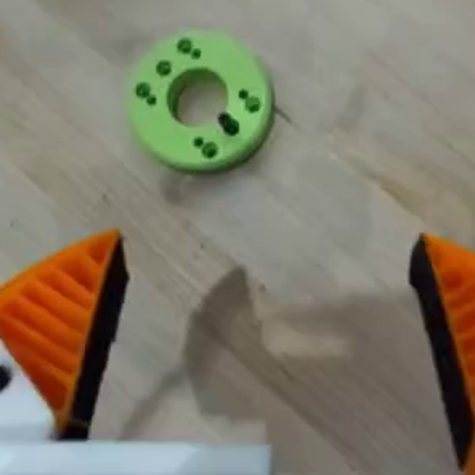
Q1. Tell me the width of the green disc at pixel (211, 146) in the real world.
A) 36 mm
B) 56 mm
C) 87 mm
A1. C)

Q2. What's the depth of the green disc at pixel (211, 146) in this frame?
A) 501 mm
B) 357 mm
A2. B)

